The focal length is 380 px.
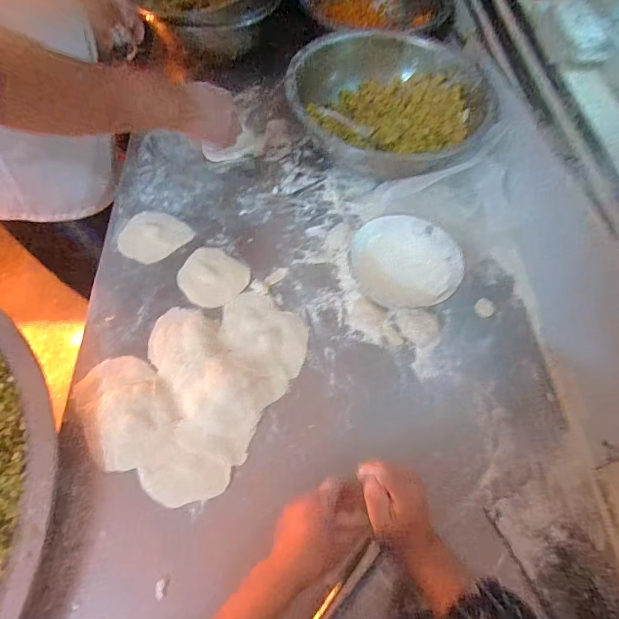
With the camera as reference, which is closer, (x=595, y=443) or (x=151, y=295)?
(x=595, y=443)

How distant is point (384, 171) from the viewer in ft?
2.229

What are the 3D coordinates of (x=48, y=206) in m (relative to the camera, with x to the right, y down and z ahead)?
(-0.474, -0.188, 0.695)

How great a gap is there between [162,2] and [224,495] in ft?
3.622

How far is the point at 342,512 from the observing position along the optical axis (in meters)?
0.442

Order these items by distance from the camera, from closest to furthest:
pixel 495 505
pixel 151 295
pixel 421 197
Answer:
pixel 495 505 < pixel 151 295 < pixel 421 197

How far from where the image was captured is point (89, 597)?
0.431 m

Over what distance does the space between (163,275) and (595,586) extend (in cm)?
71.5

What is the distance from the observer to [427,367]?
0.573 metres

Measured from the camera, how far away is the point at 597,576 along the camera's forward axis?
1.485 ft

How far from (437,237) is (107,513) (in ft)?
2.001

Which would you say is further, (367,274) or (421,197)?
(421,197)

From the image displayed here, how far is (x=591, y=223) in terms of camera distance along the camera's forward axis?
0.514 meters

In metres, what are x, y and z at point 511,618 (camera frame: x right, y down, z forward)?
(0.174, 0.266, 0.330)

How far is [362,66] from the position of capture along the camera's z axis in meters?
0.849

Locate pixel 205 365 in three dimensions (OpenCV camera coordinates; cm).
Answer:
(-14.7, 7.9, 53.9)

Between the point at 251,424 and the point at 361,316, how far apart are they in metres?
0.233

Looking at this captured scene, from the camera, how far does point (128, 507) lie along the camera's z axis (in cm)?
47.1

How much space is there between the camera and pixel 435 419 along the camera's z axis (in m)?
0.539

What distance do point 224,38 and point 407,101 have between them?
1.520 ft

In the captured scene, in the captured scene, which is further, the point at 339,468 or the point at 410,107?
the point at 410,107

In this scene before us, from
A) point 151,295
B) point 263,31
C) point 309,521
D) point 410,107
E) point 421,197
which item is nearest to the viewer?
point 309,521

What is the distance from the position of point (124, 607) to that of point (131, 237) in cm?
52.8
